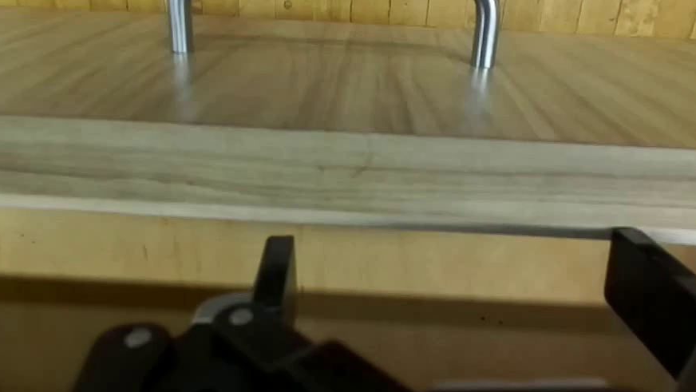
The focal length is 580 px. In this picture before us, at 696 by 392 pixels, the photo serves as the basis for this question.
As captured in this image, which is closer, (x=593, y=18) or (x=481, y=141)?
(x=481, y=141)

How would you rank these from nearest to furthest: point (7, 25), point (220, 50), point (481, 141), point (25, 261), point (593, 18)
point (481, 141) < point (220, 50) < point (7, 25) < point (25, 261) < point (593, 18)

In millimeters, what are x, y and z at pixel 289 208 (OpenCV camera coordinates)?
(-14, 3, 137)

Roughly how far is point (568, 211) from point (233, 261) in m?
0.173

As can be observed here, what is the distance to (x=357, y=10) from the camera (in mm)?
893

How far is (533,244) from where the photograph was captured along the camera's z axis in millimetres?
263

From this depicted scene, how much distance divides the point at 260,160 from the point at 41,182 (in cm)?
5.2

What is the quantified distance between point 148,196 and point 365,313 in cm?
16.4

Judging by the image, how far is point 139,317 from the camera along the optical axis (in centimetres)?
28.5

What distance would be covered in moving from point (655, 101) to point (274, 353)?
13.0 centimetres

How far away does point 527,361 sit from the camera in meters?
0.286

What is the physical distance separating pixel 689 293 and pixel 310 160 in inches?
3.31

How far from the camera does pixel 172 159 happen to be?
0.133 metres

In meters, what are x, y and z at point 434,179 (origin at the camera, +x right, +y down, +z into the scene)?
(0.020, -0.004, 0.132)

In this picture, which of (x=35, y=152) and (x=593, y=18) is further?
(x=593, y=18)

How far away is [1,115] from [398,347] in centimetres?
20.8

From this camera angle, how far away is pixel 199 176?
0.134 meters

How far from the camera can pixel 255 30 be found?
235mm

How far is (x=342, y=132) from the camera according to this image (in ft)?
0.425

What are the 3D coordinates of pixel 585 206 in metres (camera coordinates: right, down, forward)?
(0.054, 0.002, 0.134)

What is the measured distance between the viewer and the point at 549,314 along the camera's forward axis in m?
0.278

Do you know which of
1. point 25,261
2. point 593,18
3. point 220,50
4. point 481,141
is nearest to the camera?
point 481,141
